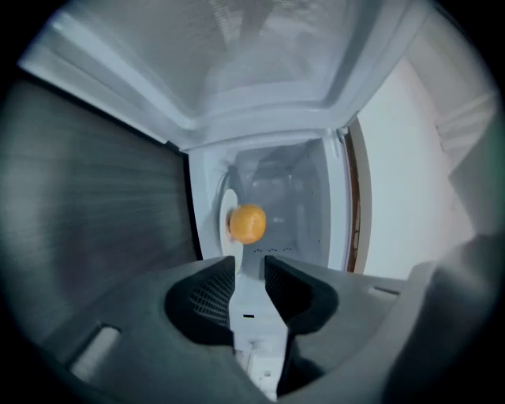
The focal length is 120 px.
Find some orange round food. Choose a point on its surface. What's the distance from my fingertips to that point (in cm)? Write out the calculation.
Where the fingertips would meet: pixel (260, 254), depth ≈ 11.0 cm
Orange round food: pixel (248, 221), depth ≈ 18.0 cm
Ahead = object depth - fingertip depth = 18.0 - 11.0 = 7.0 cm
Right of the fingertips ≈ -1.4 cm
Down from the fingertips ≈ -2.0 cm
Straight-line distance = √(ahead² + right² + down²) = √(7.0² + (-1.4)² + (-2.0)²) = 7.4 cm
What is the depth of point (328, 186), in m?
0.15
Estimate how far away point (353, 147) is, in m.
0.55
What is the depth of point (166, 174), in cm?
15.3
